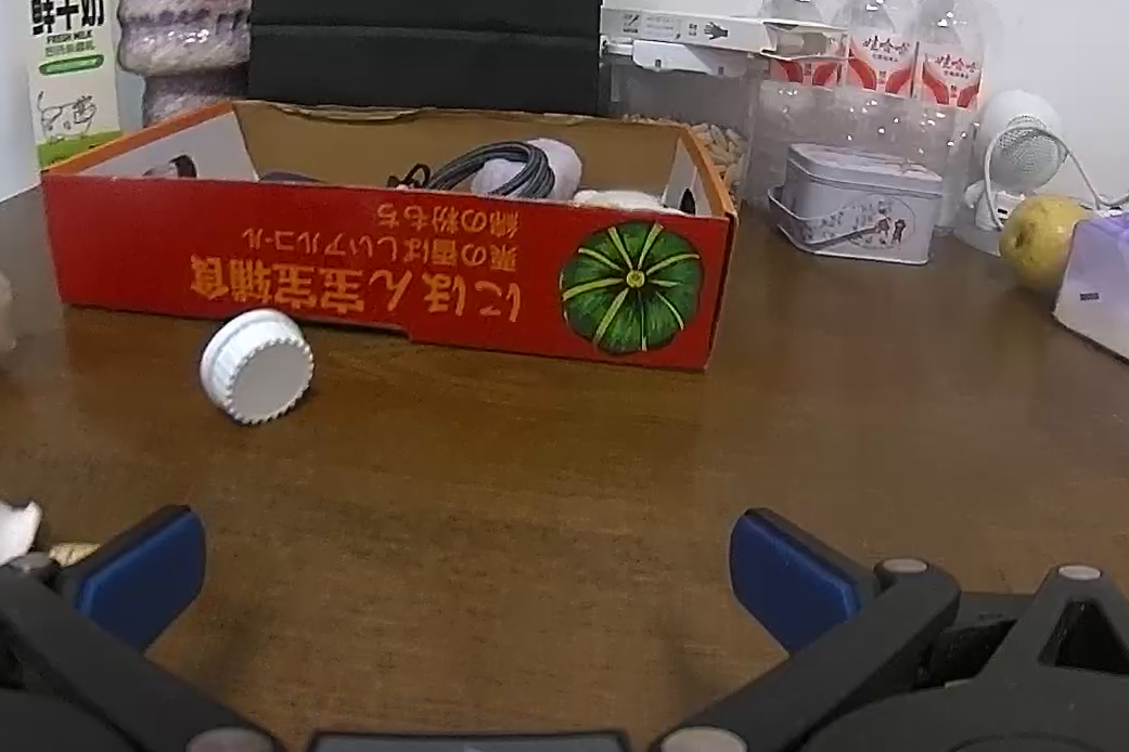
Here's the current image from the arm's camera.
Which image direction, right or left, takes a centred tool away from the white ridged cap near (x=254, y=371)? right
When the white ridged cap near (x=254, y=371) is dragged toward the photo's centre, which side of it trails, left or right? left
